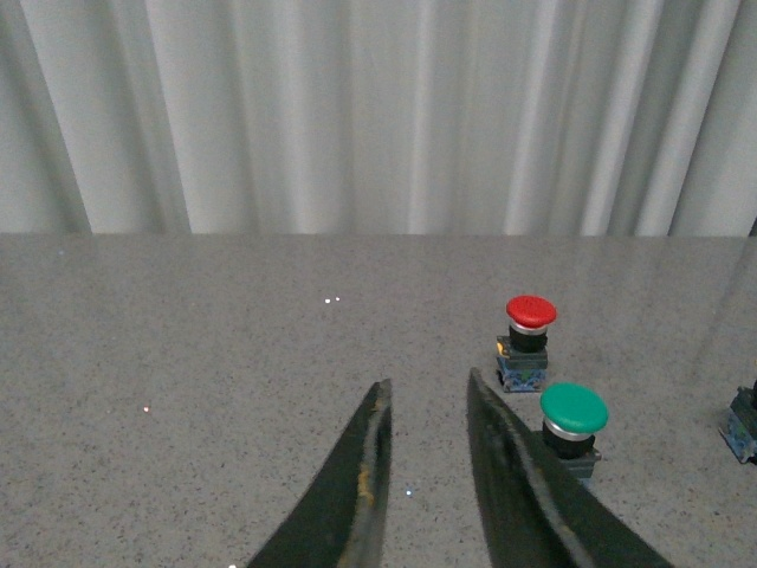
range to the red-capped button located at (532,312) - 36.4 cm
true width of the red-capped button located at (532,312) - 3.8 cm
